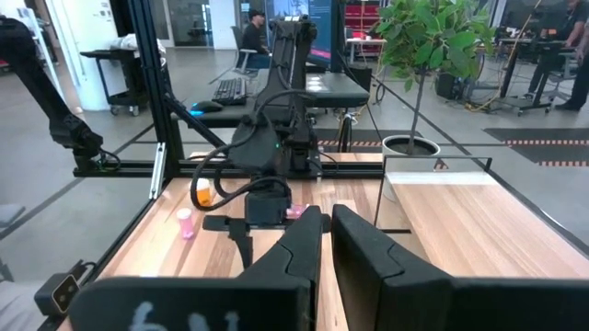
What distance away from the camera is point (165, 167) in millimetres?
808

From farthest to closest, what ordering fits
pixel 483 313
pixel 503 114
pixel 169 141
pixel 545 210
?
pixel 503 114 → pixel 545 210 → pixel 169 141 → pixel 483 313

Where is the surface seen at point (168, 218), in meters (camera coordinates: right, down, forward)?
(-0.295, 0.118, 0.674)

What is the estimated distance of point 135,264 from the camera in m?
0.550

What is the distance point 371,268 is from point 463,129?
13.360ft

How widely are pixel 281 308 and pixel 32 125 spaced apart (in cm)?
455.2

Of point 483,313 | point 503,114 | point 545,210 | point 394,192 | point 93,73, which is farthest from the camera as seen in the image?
point 503,114

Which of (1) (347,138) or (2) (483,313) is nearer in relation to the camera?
(2) (483,313)

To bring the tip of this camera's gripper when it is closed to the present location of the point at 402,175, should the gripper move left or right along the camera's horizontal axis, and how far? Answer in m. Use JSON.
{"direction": "right", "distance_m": 0.184}

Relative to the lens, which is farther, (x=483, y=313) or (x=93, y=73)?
(x=93, y=73)

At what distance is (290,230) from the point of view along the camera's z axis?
0.268 ft

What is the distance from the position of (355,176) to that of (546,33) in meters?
4.305

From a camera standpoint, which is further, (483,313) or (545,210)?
(545,210)

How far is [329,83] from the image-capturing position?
1341 millimetres

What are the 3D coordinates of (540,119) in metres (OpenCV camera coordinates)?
(3.212, -0.630, 3.904)

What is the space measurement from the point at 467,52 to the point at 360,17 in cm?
488.6

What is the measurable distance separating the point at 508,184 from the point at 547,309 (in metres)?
2.982

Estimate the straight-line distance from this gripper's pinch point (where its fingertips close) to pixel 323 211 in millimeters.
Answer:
607

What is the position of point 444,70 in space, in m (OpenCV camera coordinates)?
(0.271, -0.179, 0.550)

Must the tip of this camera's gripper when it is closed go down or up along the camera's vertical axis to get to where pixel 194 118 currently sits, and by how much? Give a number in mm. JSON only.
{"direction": "up", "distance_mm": 144}

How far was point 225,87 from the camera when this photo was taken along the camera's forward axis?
4.631 feet

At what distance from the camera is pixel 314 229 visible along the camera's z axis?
3.23 inches

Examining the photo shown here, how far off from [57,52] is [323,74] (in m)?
4.438

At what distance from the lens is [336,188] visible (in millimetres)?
793

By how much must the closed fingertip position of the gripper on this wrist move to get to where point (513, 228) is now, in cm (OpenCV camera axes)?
(29.4, 7.0, 31.0)

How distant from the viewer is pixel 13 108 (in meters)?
3.845

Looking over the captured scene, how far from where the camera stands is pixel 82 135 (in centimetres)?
79.7
